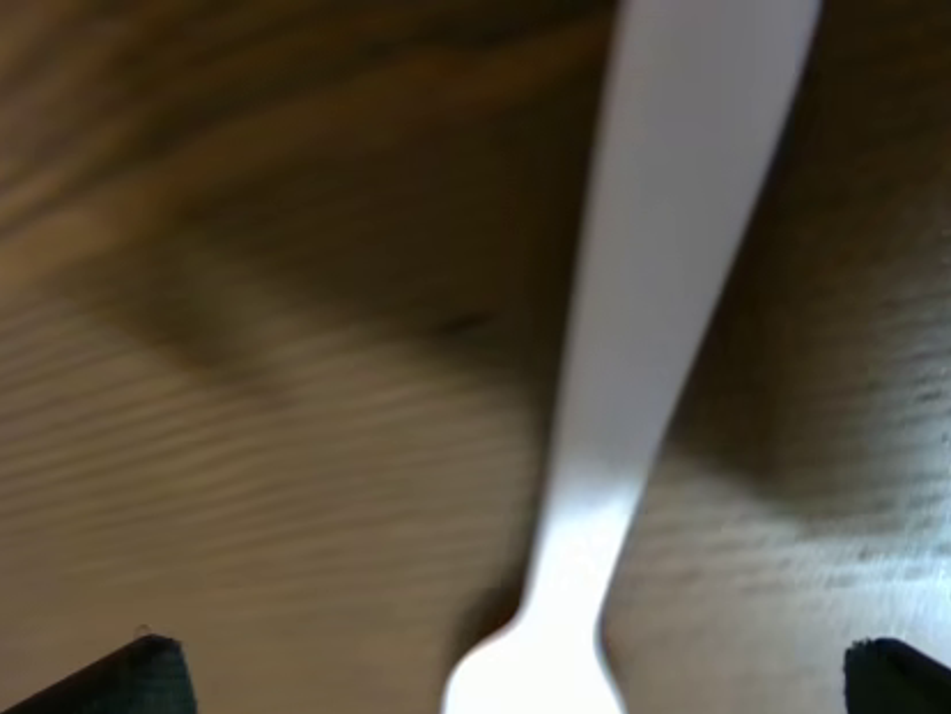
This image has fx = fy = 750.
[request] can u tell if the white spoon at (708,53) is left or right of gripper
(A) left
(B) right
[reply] B
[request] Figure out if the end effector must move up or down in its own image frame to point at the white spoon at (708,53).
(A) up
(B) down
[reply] A
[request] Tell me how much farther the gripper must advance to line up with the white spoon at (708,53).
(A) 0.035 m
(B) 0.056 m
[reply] A
